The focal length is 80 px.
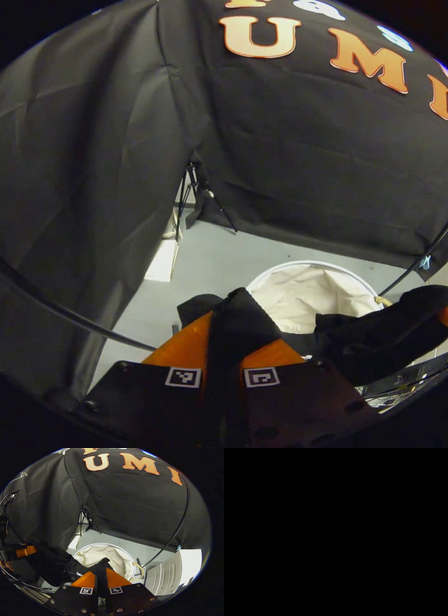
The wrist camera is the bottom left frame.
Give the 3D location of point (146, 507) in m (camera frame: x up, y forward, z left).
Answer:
(0.264, 0.634, -0.346)

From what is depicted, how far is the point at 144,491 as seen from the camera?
1.782 ft

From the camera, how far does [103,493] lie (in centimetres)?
68.7

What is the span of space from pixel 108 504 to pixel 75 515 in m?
0.44

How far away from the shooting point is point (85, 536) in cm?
90.5

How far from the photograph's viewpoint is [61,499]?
2.161 feet

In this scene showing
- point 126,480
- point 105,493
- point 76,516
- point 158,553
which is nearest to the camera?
point 158,553

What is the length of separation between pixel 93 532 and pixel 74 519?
12.70 inches

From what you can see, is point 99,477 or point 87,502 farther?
point 87,502

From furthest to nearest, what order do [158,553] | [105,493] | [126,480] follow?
[105,493] → [126,480] → [158,553]

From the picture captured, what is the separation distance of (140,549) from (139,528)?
0.29m

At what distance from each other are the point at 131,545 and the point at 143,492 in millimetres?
672

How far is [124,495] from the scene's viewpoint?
63.7 cm

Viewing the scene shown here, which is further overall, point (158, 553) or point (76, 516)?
point (76, 516)

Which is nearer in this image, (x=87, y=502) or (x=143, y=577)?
(x=143, y=577)

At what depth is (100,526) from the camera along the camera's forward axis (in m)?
0.98

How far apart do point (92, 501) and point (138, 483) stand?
569 millimetres

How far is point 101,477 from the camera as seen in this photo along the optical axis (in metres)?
0.57

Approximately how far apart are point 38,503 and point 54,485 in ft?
1.00

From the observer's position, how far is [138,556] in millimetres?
757

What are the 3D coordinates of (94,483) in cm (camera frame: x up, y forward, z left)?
(60.9, 62.8, 15.4)

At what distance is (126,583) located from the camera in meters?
0.08

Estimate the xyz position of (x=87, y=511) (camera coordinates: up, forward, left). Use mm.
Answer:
(298, 845, 294)
